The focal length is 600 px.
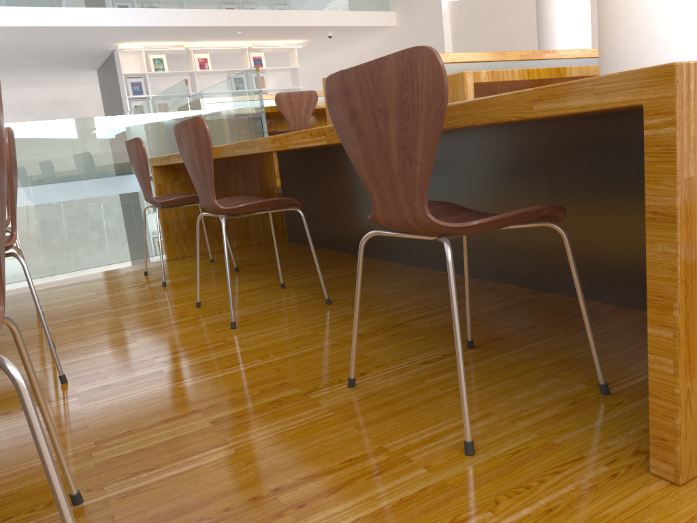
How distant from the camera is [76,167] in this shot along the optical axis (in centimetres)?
331

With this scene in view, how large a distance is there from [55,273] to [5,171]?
287cm

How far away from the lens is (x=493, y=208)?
2163mm

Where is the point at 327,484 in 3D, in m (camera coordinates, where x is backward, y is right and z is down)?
(-1.01, -0.04, 0.37)

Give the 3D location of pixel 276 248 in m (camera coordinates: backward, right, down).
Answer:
(-2.45, -0.29, -0.05)

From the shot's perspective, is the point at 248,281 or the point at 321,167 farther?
the point at 321,167

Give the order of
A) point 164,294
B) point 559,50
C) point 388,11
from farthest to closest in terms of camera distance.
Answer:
point 388,11 → point 559,50 → point 164,294

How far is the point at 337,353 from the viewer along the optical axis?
64.7 inches

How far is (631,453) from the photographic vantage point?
995mm

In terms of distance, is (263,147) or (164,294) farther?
(164,294)

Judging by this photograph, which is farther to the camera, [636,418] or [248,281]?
[248,281]

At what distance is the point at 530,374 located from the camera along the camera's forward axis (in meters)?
1.36

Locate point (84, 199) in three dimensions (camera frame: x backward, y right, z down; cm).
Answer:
(-335, -147, -35)

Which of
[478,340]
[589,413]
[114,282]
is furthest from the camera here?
[114,282]

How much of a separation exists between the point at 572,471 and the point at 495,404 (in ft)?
0.91

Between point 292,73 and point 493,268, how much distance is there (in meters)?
8.88

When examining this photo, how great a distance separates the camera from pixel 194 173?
2.11 m

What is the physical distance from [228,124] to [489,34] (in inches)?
216

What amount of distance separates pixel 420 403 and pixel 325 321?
73 centimetres

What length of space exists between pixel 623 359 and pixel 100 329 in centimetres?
172

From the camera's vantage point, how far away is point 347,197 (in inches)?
120

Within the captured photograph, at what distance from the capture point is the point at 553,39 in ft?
16.3

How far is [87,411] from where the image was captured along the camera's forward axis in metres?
1.43
